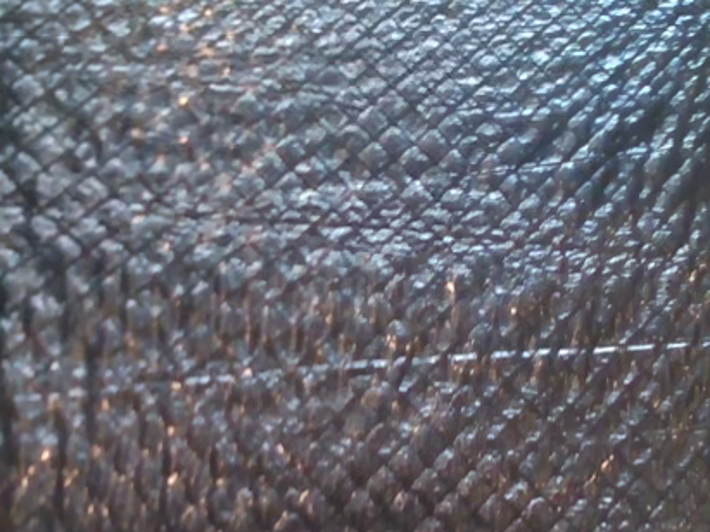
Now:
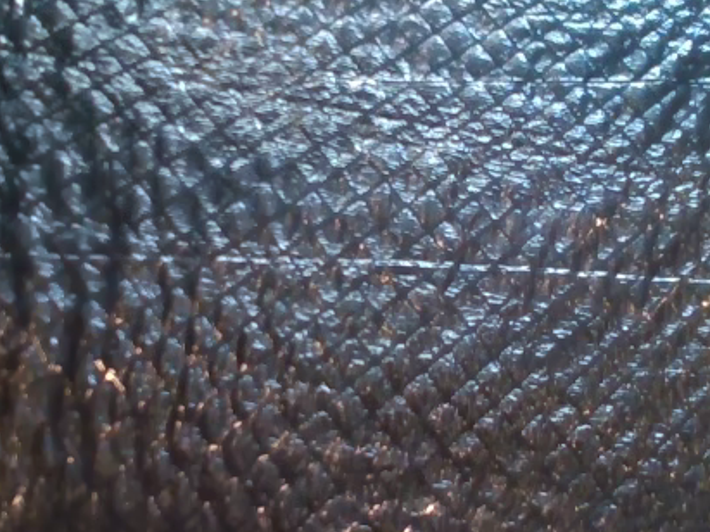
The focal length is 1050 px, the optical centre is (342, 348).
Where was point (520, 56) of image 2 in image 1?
[455, 152]
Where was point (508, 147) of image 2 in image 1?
[449, 241]
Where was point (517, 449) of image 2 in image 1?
[475, 529]
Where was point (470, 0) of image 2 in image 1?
[404, 104]
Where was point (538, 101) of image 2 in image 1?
[474, 192]
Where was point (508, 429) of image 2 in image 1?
[466, 510]
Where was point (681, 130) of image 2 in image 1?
[612, 203]
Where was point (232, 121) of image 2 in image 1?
[190, 249]
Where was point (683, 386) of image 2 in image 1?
[628, 450]
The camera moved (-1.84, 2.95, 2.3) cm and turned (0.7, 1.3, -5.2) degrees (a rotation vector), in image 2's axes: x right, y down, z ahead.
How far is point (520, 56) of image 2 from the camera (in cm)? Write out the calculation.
In image 1: (455, 152)
Lens distortion: small
Corrected for the turn = (455, 152) rotated by (-0.7, -1.3, 5.2) degrees = (447, 176)
Disparity in y = 176 - 56 = 120 px
Pixels from centre = 176 - 348 = -172 px
Depth = (focal length * move down - pixels from centre * move ahead) / disparity = (1050 * 2.95 - (-172) * 2.3) / 120 = (3097.5 - (-395.6)) / 120 = 3493.1 / 120 = 29.1 cm
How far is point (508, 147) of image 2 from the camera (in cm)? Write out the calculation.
In image 1: (449, 241)
Lens distortion: small
Corrected for the turn = (449, 241) rotated by (-0.7, -1.3, 5.2) degrees = (434, 263)
Disparity in y = 263 - 147 = 116 px
Pixels from centre = 263 - 348 = -85 px
Depth = (focal length * move down - pixels from centre * move ahead) / disparity = (1050 * 2.95 - (-85) * 2.3) / 116 = (3097.5 - (-195.5)) / 116 = 3293 / 116 = 28.4 cm
